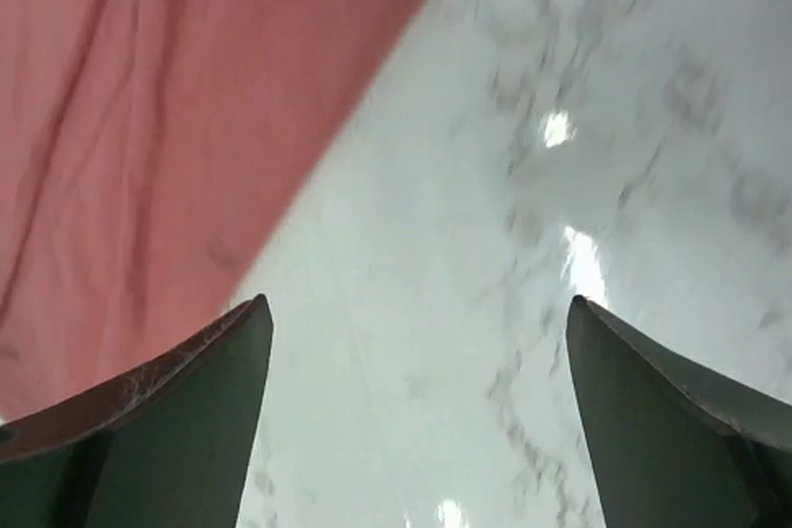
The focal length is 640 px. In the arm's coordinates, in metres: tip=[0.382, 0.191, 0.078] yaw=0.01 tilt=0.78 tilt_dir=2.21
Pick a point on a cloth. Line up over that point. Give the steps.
Cloth: pixel (155, 17)
Spot straight below the gripper: (518, 247)
Error right in the image ≈ -0.148 m
Error up in the image ≈ 0.073 m
Image right, in the arm's axes = (cos(yaw), sin(yaw)) = (cos(0.01), sin(0.01)) = (1.000, 0.010)
Image up, in the arm's axes = (-sin(yaw), cos(yaw)) = (-0.010, 1.000)
Move = error right × image right + error up × image up = -0.148 × (1.000, 0.010) + 0.073 × (-0.010, 1.000) = (-0.149, 0.072) m
Target = tip + move = (0.382, 0.191) + (-0.149, 0.072) = (0.233, 0.263) m
Length of the move = √((-0.149)² + 0.072²) = 0.165 m
Lined up to begin with (within 0.02 m)? 0.165 ≥ 0.02, so no
